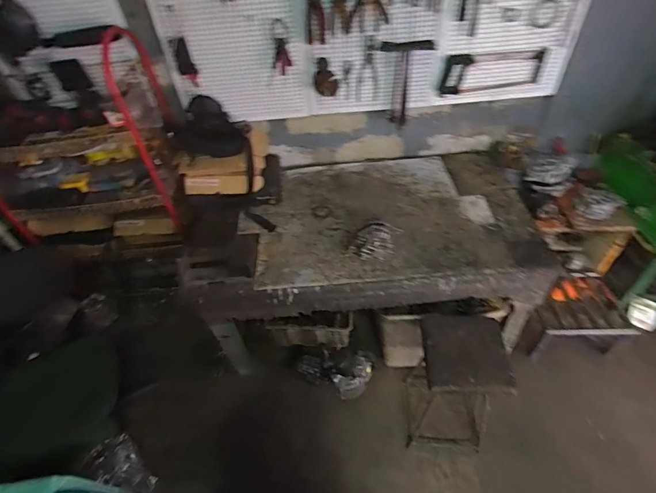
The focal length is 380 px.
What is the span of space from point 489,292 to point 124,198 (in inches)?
57.39

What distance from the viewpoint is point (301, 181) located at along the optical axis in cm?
179.2

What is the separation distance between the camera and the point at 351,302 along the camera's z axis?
132.3 cm

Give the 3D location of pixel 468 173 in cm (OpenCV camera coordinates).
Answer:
(64.2, -33.5, 172.2)

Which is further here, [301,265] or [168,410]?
[168,410]

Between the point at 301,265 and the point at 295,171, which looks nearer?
the point at 301,265

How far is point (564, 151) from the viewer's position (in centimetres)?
178.2

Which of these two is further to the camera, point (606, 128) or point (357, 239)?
point (606, 128)

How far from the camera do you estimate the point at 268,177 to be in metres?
1.589

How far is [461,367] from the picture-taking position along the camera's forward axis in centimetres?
113.3

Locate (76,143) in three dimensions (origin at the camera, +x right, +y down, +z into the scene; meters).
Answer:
(-0.950, -0.389, 1.427)

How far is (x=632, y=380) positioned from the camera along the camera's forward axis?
1.548m

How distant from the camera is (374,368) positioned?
167.4cm

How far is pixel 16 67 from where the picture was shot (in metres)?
1.377

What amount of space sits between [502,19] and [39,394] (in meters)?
2.263

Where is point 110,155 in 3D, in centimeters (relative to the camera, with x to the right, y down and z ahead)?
(-91.4, -38.3, 158.4)

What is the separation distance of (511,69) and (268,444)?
183.0cm

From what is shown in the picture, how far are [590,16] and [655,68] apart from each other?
390mm

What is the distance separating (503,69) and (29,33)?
174.5 centimetres

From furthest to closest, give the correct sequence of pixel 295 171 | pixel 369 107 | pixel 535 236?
pixel 295 171 > pixel 369 107 > pixel 535 236

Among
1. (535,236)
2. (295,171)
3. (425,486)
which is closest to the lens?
(425,486)

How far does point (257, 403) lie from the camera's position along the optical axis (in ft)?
5.441

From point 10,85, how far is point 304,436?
1.752 m
